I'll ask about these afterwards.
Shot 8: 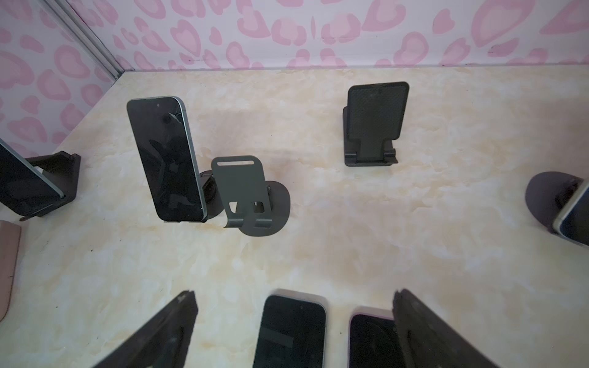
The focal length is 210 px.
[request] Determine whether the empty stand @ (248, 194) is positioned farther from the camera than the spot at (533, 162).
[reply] nope
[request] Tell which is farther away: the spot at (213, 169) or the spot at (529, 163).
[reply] the spot at (529, 163)
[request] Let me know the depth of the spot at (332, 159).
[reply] roughly 32.1 centimetres
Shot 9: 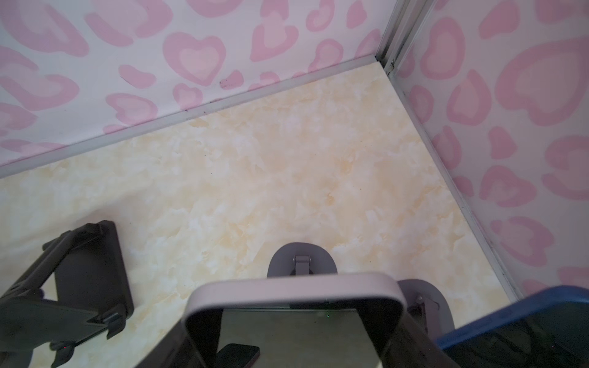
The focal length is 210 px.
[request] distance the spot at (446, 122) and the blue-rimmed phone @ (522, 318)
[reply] roughly 27.8 centimetres
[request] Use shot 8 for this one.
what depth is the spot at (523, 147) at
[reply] roughly 27.9 centimetres
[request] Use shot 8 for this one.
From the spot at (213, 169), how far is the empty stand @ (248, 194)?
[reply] roughly 4.5 centimetres
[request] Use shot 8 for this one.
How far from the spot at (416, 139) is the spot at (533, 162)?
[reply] roughly 13.9 centimetres
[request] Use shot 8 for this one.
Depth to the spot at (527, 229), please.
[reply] roughly 23.3 centimetres
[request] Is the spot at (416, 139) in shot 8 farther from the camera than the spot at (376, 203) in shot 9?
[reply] yep
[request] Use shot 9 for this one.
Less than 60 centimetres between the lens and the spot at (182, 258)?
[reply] yep
